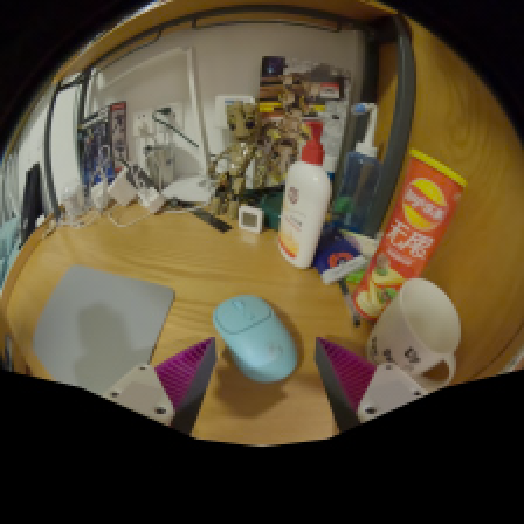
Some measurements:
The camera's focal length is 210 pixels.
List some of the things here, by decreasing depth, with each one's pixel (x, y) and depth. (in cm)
1. white power adapter: [99, 192], 41.1 cm
2. white power adapter: [120, 188], 39.0 cm
3. white power adapter: [150, 200], 37.5 cm
4. small white square device: [251, 218], 35.4 cm
5. Groot figurine: [242, 118], 31.6 cm
6. white pump bottle: [307, 192], 22.8 cm
7. white mug: [419, 328], 18.5 cm
8. light blue computer mouse: [263, 349], 17.6 cm
9. red chip canister: [426, 202], 12.9 cm

